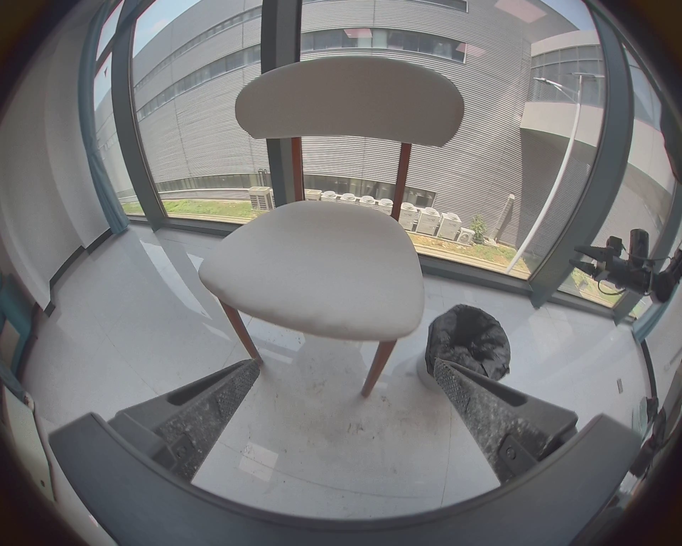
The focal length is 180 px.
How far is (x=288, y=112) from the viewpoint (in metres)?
0.302

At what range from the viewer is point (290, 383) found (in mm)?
539

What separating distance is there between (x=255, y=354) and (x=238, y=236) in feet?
1.216

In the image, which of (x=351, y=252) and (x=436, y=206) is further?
(x=436, y=206)

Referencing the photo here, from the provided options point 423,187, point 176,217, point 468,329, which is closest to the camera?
point 468,329

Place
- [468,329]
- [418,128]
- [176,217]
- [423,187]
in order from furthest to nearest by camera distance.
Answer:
[176,217], [423,187], [468,329], [418,128]

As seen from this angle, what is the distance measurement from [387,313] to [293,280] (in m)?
0.141

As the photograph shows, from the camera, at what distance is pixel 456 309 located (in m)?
0.488

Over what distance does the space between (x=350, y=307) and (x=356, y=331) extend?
32 mm

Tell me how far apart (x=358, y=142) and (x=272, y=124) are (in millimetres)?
478

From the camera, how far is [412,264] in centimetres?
31.2

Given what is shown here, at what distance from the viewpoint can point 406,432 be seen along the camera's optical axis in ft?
1.428

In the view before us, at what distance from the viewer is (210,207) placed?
3.604 ft

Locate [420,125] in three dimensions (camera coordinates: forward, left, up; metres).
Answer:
(0.274, -0.150, 0.279)

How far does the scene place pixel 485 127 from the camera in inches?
19.30

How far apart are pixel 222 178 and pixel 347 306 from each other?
1175 millimetres

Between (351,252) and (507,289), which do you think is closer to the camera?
(351,252)

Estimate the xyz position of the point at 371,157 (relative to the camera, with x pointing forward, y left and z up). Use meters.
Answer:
(0.716, -0.132, 0.502)

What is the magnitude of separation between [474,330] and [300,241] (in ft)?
1.852

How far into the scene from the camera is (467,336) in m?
0.499

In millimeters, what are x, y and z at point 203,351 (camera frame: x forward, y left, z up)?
(579, 528, -300)

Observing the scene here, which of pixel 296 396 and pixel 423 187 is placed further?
pixel 423 187

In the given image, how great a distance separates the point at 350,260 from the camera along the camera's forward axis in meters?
0.306
